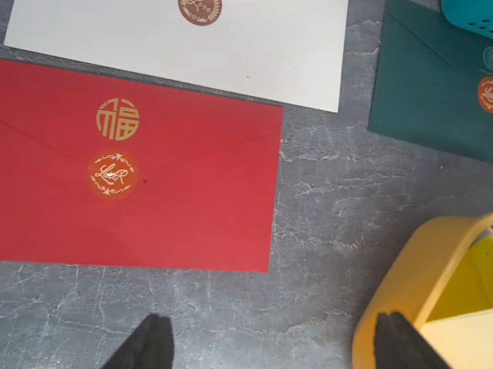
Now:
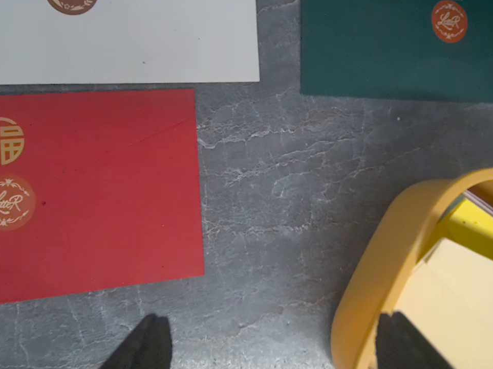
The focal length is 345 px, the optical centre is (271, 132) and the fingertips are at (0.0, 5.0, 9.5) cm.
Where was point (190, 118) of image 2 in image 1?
[276, 132]
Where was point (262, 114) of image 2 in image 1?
[334, 140]
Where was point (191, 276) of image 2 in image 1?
[255, 271]
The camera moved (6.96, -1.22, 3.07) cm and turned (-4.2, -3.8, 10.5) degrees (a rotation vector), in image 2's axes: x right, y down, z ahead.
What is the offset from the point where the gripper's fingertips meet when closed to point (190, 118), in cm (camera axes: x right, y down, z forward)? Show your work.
Same point in image 1: (276, 132)
Lens distortion: small
With the camera's turn undone = (276, 132) rotated by (4.2, 3.8, -10.5) degrees = (296, 104)
Parallax in x = 296 - 190 = 106 px
Pixels from centre = 296 - 271 = 25 px
Depth = (focal length × move right - pixels from centre × move ahead) / parallax = (345 × 6.96 - 25 × 3.07) / 106 = (2401.2 - 76.75) / 106 = 2324.45 / 106 = 21.9 cm
Right of the camera = (x - centre x) × depth / focal length = (190 - 271) × 21.9 / 345 = -5.1 cm
Down from the camera = (y - centre y) × depth / focal length = (118 - 132) × 21.9 / 345 = -0.9 cm
From the fingertips = (right, down, depth) - fingertips = (-5.1, -0.9, 21.9) - (0.0, 5.0, 9.5) = (-5.1, -5.9, 12.4) cm
Would the fingertips close on that exact spot? no
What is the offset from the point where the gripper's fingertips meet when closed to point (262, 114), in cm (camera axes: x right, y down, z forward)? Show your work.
Same point in image 1: (334, 140)
Lens distortion: small
With the camera's turn undone = (334, 140) rotated by (4.2, 3.8, -10.5) degrees = (356, 101)
Parallax in x = 356 - 262 = 94 px
Pixels from centre = 356 - 271 = 85 px
Depth = (focal length × move right - pixels from centre × move ahead) / parallax = (345 × 6.96 - 85 × 3.07) / 94 = (2401.2 - 260.95) / 94 = 2140.25 / 94 = 22.8 cm
Right of the camera = (x - centre x) × depth / focal length = (262 - 271) × 22.8 / 345 = -0.6 cm
Down from the camera = (y - centre y) × depth / focal length = (114 - 132) × 22.8 / 345 = -1.2 cm
From the fingertips = (right, down, depth) - fingertips = (-0.6, -1.2, 22.8) - (0.0, 5.0, 9.5) = (-0.6, -6.2, 13.3) cm
Would the fingertips close on that exact spot? no
